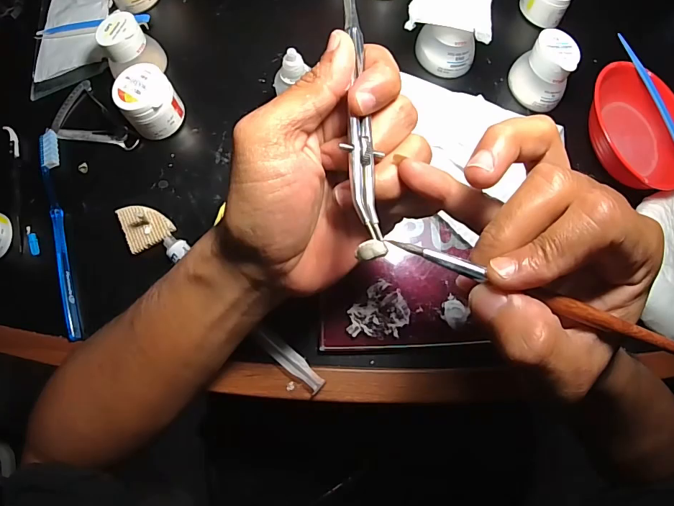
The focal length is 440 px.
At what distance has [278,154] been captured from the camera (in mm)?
170

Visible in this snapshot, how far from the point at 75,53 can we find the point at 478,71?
373 millimetres

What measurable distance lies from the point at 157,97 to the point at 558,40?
0.311 metres

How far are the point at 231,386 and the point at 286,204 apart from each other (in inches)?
6.71

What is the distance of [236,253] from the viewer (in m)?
0.192

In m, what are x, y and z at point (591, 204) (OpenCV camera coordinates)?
(0.087, -0.015, 0.132)

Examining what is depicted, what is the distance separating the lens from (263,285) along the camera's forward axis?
20.6 cm

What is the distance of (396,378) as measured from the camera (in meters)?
0.291

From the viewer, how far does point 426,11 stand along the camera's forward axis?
280 mm

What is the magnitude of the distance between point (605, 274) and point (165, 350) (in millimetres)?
214

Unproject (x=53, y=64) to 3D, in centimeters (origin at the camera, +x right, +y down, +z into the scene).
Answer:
(-27.1, -18.4, 33.6)

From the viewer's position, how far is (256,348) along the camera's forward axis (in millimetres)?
294

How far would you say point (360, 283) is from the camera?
299 millimetres

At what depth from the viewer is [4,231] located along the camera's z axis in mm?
298

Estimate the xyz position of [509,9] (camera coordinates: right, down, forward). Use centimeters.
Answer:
(18.1, -23.3, 36.6)

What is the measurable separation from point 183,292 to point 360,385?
5.55 inches

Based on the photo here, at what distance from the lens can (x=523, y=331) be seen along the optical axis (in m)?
0.135
